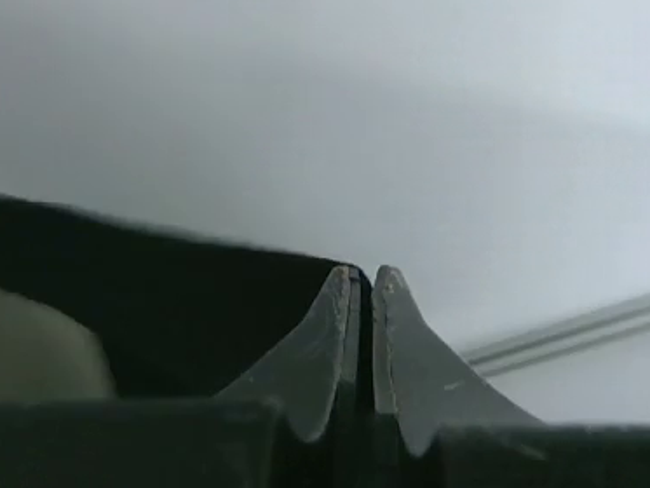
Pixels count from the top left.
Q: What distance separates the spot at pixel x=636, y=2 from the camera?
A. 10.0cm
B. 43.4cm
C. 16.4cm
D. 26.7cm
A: B. 43.4cm
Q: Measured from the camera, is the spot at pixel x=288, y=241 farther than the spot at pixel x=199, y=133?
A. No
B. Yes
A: B. Yes
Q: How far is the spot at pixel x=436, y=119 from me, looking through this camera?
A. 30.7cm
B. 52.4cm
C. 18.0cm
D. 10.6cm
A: B. 52.4cm
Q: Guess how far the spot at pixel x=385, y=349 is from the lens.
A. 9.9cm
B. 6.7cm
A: A. 9.9cm
